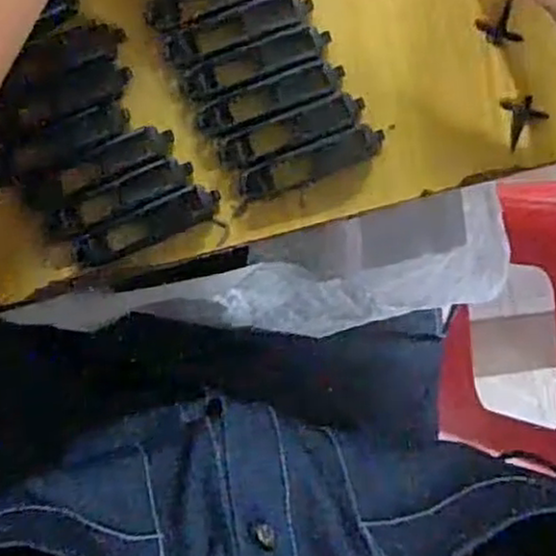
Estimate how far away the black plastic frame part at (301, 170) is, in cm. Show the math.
Edge pixels: (239, 194), (382, 132)
True span ≈ 7.8 cm
Span in pixels = sqrt((382 - 239)^2 + (194 - 132)^2) = 156 px
Focal length ≈ 740 px
Depth = focal length * true span / span in pixels = 740 * 7.8 / 156 = 37.0 cm
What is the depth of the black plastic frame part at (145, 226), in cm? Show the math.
Edge pixels: (73, 259), (217, 195)
True span ≈ 7.7 cm
Span in pixels = sqrt((217 - 73)^2 + (259 - 195)^2) = 158 px
Depth = focal length * true span / span in pixels = 740 * 7.7 / 158 = 36.1 cm
